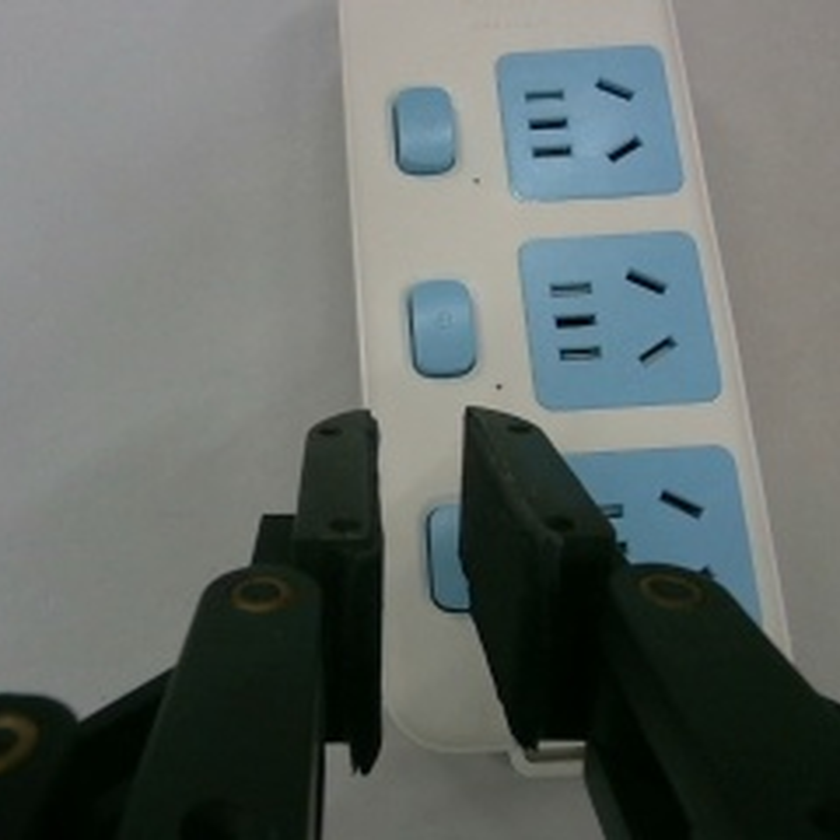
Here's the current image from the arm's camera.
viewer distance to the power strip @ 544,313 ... 5.7 in
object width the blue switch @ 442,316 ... 0.5 in
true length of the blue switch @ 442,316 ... 0.7 in
